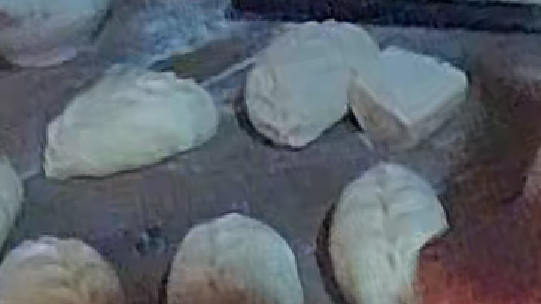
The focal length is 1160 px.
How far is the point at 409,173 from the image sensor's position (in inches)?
25.53

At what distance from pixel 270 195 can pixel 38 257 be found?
17.5 centimetres

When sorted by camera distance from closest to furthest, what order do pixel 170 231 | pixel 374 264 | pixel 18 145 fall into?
pixel 374 264
pixel 170 231
pixel 18 145

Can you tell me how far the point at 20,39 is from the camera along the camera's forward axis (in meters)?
0.831

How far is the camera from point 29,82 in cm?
84.9

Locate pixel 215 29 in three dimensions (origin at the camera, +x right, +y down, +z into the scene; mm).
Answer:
(-42, -93, 879)

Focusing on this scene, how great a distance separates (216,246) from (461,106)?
0.707 ft

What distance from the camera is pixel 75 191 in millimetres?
717

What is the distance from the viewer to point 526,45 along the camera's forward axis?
0.799 meters

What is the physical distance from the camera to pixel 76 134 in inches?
28.40

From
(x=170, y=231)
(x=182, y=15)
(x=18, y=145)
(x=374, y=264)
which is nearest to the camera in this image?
(x=374, y=264)

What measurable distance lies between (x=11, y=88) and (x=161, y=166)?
0.574ft

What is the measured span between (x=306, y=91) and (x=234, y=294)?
0.189 metres

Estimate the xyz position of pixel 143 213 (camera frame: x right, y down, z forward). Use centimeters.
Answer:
(-7.9, 3.8, 72.0)

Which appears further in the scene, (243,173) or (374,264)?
(243,173)

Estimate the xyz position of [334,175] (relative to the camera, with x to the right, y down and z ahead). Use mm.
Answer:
(40, 14, 727)

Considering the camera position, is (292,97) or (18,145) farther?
(18,145)

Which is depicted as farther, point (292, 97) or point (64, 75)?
point (64, 75)

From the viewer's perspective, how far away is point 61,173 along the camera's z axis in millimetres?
719

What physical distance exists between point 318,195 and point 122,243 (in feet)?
0.407

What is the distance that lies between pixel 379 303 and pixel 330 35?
9.05 inches

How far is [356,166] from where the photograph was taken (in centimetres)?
72.4

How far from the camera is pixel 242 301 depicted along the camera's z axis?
1.920ft
